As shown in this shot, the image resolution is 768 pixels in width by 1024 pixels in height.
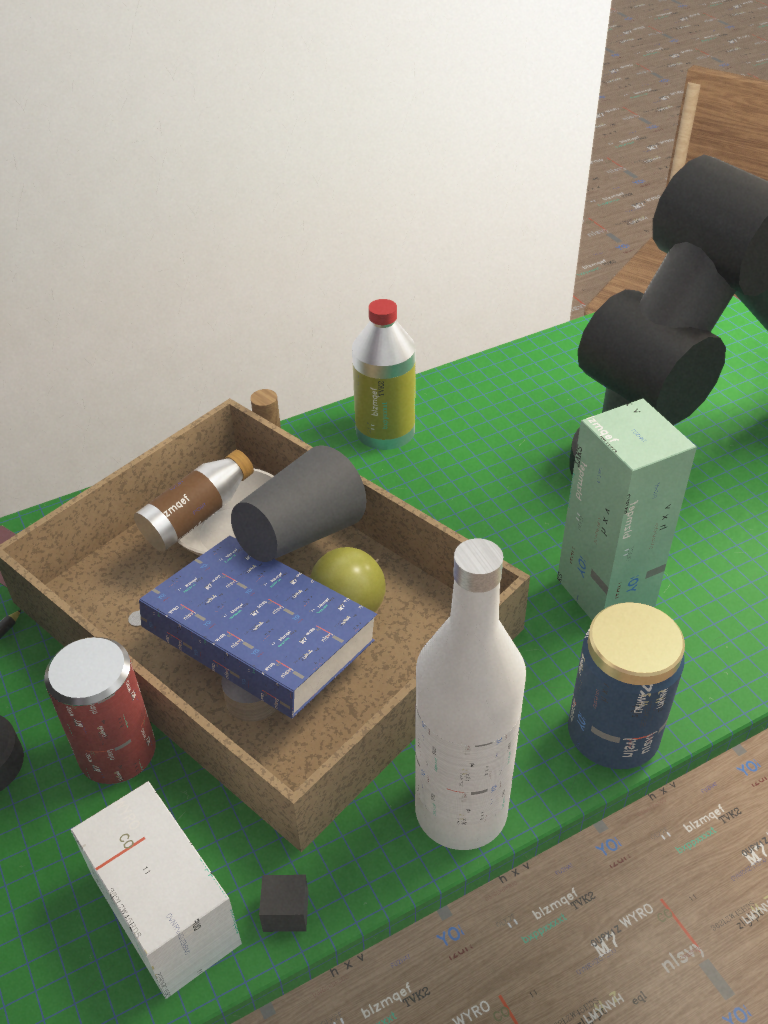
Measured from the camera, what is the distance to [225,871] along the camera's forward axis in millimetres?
798

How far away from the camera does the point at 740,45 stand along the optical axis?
4.480m

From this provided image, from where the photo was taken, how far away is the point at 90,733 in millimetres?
797

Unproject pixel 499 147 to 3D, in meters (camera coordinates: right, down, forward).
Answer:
(0.166, -0.523, 1.458)

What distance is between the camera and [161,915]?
27.35 inches

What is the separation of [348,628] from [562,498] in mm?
328

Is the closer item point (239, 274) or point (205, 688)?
point (205, 688)

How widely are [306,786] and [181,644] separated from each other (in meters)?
0.191

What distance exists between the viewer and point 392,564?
1.025 meters

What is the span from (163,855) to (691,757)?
444 mm

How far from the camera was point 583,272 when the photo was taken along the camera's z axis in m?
3.165

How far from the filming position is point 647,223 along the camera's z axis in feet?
11.075

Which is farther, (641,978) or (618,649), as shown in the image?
(641,978)

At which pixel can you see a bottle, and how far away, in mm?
[192, 500], 984 mm

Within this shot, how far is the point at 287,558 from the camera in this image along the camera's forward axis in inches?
40.67

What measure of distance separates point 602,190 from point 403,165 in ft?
7.741

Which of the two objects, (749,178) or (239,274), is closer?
(749,178)

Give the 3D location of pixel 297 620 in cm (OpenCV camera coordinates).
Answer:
(-7.5, 9.5, 88.6)

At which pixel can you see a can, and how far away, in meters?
(101, 709), 0.780 meters
